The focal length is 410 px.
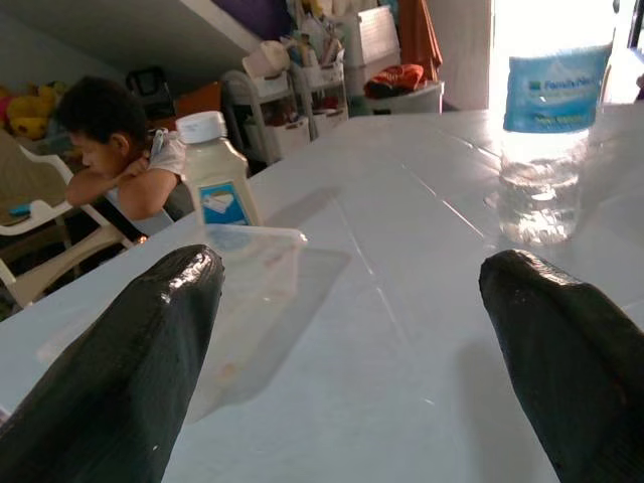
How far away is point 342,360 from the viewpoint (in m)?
0.244

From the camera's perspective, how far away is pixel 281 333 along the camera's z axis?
0.901 ft

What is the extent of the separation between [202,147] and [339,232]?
14.4 centimetres

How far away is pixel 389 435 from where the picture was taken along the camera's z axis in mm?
195

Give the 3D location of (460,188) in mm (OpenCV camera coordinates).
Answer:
(148, -52, 441)

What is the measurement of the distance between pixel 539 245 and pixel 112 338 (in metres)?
0.324

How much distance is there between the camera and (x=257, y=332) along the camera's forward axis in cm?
27.9

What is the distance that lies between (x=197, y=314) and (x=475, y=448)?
15.5cm

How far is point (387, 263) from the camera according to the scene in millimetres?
330

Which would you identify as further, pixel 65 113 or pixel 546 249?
pixel 65 113

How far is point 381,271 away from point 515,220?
0.392ft

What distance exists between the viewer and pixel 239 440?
8.15 inches

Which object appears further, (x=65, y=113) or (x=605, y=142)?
(x=65, y=113)

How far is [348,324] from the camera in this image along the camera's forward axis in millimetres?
272

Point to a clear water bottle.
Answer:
[548, 132]

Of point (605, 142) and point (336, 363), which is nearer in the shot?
point (336, 363)

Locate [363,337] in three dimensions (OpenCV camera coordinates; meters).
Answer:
(0.026, 0.064, 0.258)

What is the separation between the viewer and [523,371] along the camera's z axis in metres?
0.084
